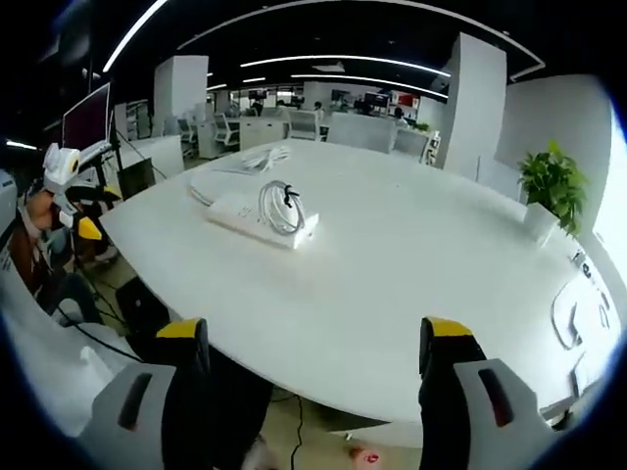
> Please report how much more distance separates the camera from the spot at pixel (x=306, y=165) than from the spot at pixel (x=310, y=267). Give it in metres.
0.42 m
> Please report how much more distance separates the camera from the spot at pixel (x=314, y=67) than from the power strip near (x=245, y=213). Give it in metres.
3.69 m
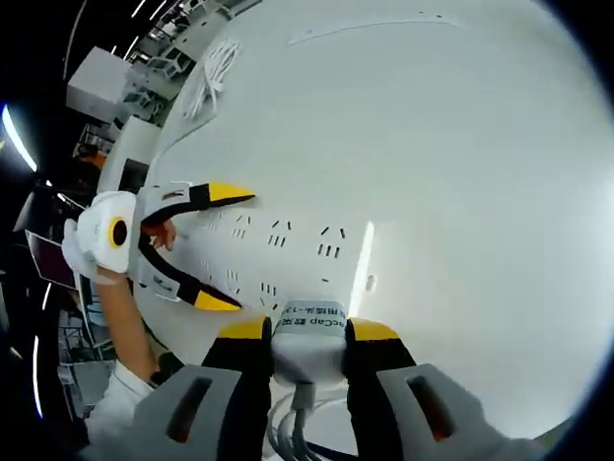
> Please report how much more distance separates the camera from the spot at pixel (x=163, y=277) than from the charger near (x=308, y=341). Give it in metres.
0.09 m
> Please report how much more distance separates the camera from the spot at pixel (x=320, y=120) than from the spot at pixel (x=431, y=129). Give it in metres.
0.05 m
